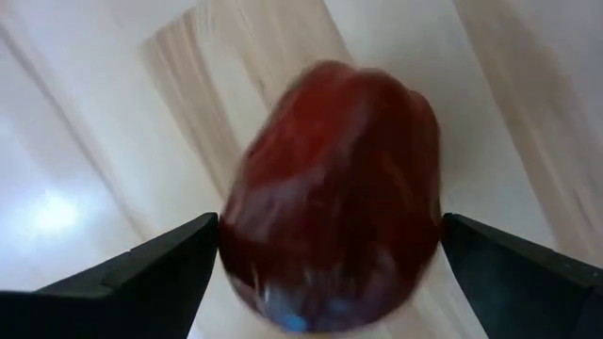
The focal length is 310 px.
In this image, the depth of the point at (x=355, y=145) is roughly 0.082 m.
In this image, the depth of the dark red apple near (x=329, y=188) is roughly 0.081 m.
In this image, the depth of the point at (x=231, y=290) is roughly 0.169 m.
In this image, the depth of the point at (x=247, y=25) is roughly 0.135 m.
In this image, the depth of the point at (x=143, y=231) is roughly 0.168 m.
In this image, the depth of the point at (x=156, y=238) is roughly 0.083 m.
